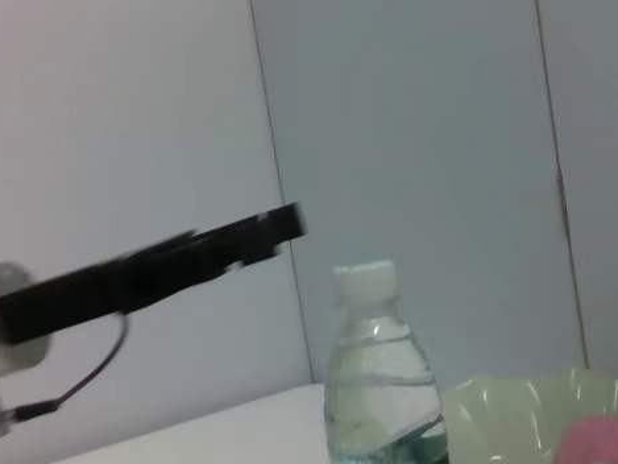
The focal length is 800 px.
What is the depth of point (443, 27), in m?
0.68
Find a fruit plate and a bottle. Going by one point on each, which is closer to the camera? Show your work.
Fruit plate: at (507, 425), depth ≈ 59.6 cm
Bottle: at (385, 427), depth ≈ 38.0 cm
Compare the depths: 38.0 < 59.6
Answer: bottle
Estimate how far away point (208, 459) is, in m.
0.71
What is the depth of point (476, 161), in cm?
67.7
